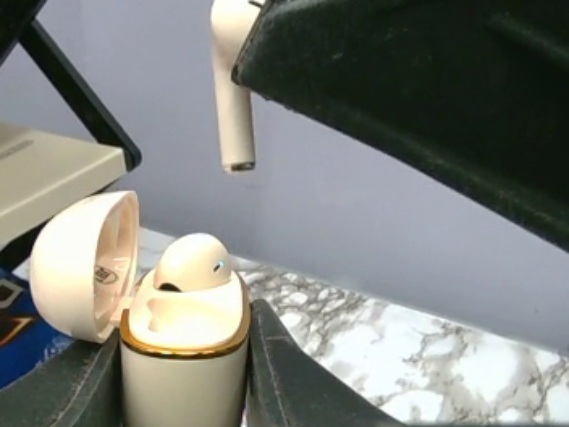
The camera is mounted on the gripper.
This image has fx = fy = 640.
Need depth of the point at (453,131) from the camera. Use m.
Approximately 0.103 meters.
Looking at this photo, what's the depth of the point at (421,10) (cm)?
The point at (421,10) sits about 9.4 centimeters away.
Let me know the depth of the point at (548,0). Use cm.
It's about 9.4 centimeters away.
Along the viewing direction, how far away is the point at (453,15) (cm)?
9.5 centimeters.
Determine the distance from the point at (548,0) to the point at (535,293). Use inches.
roughly 27.0 inches
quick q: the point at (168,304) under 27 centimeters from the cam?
Yes
